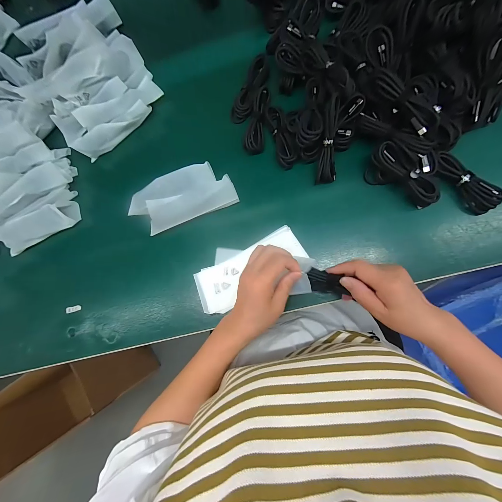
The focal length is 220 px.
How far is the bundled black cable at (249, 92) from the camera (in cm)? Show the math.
Edge pixels: (266, 55), (235, 123)
True span ≈ 13.1 cm
Apparent span = √((266 - 235)² + (123 - 55)²) = 75 px
Depth = focal length · true span / apparent span = 220 · 13.1 / 75 = 38.4 cm
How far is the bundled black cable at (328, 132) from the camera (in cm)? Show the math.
Edge pixels: (334, 92), (324, 183)
True span ≈ 13.5 cm
Apparent span = √((334 - 324)² + (183 - 92)²) = 92 px
Depth = focal length · true span / apparent span = 220 · 13.5 / 92 = 32.3 cm
